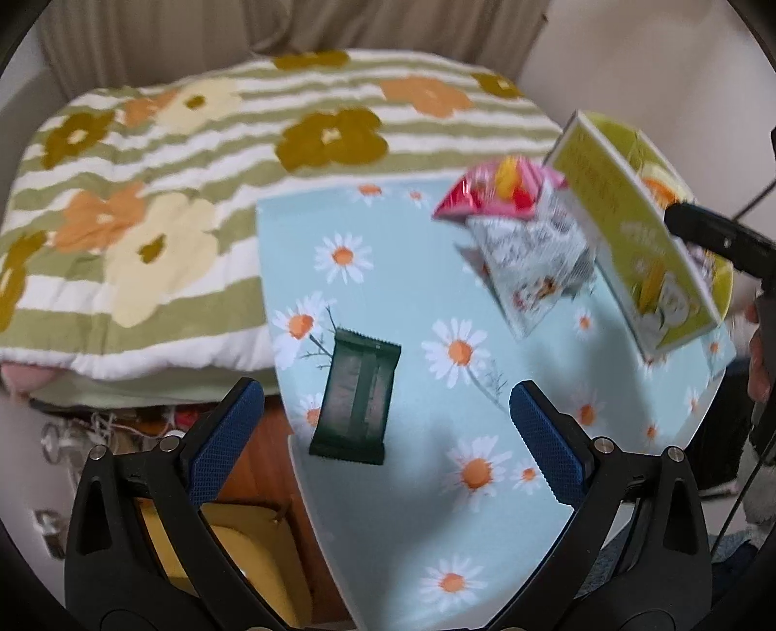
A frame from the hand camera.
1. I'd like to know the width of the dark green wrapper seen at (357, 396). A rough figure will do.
~49 mm
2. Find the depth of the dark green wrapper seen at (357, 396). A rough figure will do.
~209 mm
